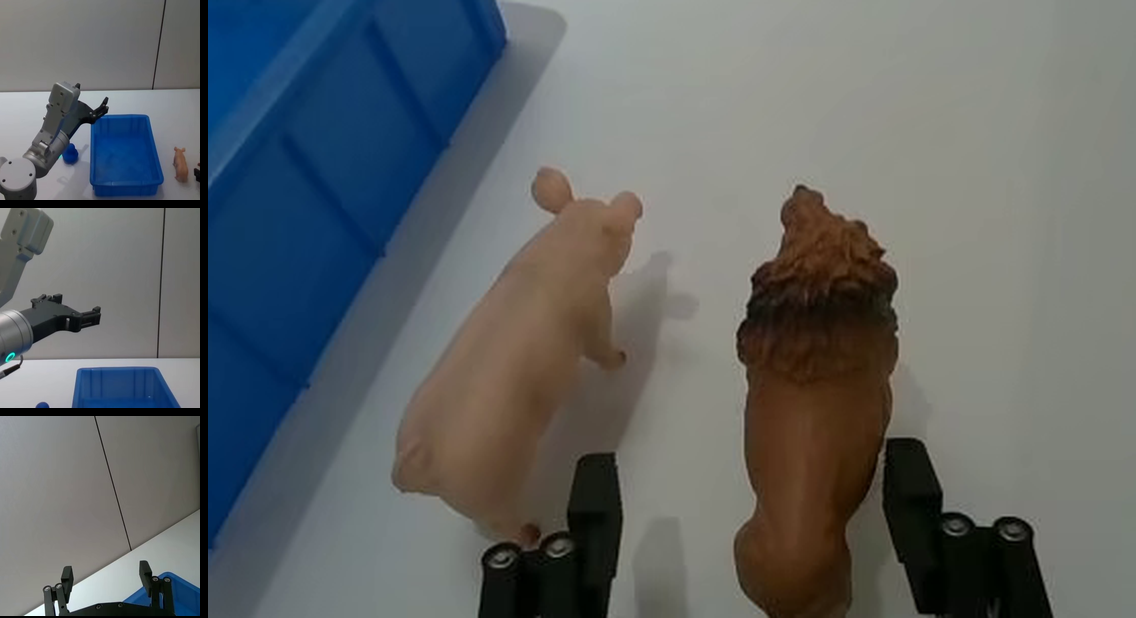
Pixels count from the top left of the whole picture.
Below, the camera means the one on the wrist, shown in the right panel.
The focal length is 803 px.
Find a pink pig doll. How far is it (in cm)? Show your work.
Location: (515, 376)
Edge pixels: (454, 509), (605, 200)
Size in pixels = √((605 − 454)² + (509 − 200)²) = 344 px
Physical size ≈ 8.1 cm
Distance from the camera = focal length × physical size ÷ size in pixels = 803 × 8.1 ÷ 344 = 18.9 cm
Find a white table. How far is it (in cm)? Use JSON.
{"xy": [1056, 94], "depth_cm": 26.6}
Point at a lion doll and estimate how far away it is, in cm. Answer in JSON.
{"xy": [819, 367], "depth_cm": 16.5}
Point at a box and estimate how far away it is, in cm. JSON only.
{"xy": [326, 132], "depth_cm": 21.7}
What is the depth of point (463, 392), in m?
0.169
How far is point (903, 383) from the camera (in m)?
0.214
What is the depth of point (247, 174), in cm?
18.9
